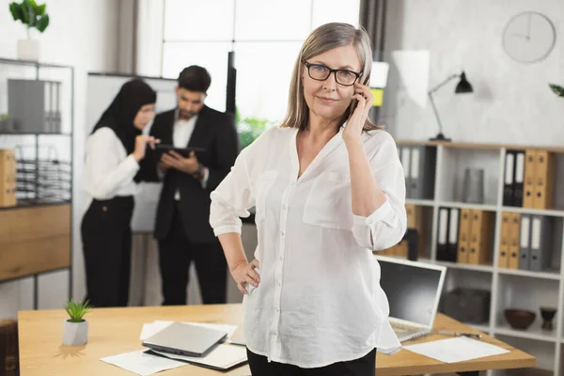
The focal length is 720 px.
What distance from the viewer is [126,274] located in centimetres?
473

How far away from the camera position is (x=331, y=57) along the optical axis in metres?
1.71

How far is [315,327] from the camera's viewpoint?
1.69 meters

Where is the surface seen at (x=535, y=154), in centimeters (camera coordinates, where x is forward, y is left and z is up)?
(427, -151, 20)

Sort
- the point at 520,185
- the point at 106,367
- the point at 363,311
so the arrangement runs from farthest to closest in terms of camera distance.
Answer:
the point at 520,185 → the point at 106,367 → the point at 363,311

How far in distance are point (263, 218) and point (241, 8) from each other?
3.97 metres

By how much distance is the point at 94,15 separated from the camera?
17.8 feet

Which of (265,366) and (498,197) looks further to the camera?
(498,197)

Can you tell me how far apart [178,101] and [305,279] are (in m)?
3.05

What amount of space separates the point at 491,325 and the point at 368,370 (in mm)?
2913

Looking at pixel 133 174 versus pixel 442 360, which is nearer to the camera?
pixel 442 360

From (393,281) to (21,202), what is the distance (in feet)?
8.71

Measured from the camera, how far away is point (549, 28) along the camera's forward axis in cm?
451

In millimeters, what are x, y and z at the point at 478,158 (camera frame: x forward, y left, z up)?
(4777, -1313, 197)

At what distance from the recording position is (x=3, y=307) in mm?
4785

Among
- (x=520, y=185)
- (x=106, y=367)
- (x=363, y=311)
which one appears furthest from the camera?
(x=520, y=185)

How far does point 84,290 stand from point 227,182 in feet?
12.6

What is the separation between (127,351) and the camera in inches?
90.6

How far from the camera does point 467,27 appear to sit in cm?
474

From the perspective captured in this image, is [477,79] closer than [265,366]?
No

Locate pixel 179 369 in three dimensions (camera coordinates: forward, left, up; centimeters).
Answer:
(214, 31, -54)

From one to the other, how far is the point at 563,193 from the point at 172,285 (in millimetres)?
2558

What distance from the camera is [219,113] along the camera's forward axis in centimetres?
454
